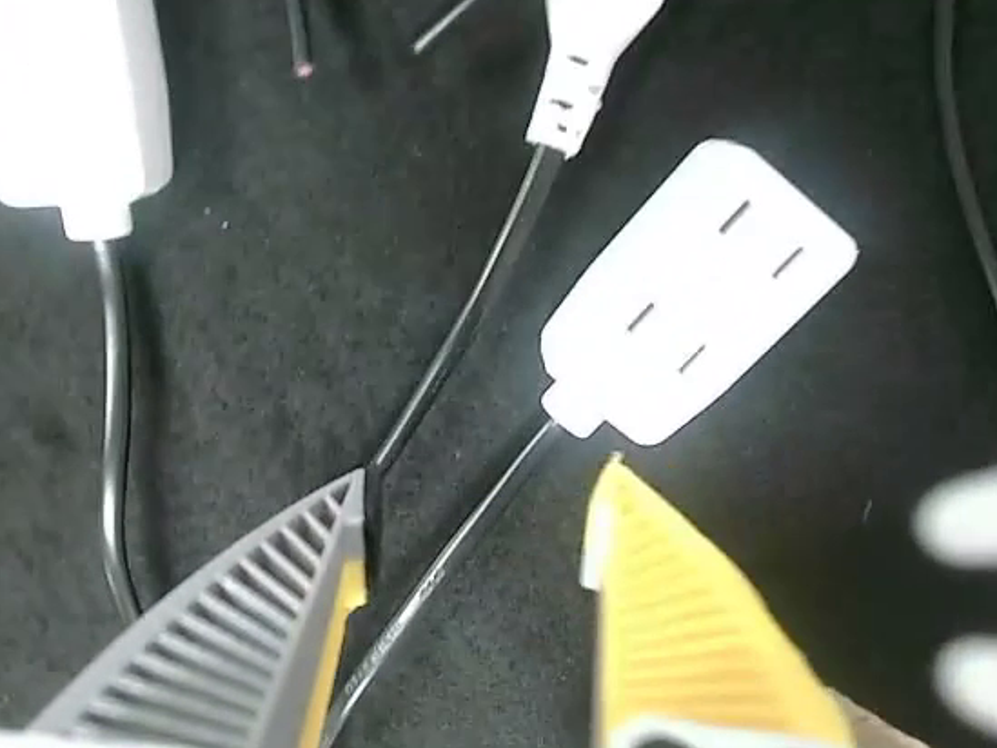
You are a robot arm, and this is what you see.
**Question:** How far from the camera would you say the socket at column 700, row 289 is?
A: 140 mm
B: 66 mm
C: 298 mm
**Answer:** A

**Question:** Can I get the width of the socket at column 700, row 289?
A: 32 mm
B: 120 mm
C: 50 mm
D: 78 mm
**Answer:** A

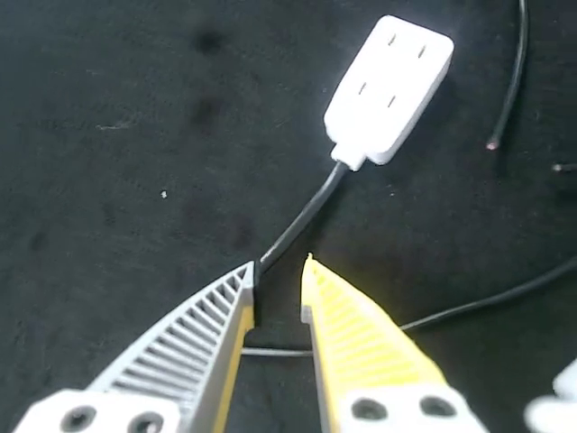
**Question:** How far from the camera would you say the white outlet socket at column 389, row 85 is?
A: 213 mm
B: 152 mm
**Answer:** B

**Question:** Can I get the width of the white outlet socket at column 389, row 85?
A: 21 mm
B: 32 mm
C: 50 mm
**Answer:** B

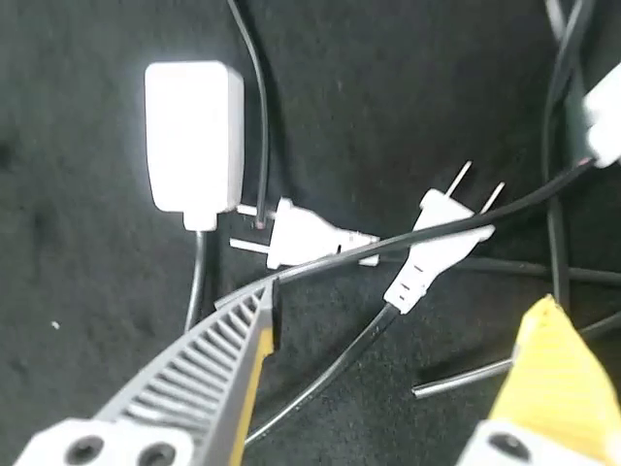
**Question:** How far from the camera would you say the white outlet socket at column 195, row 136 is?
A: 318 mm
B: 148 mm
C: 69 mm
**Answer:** B

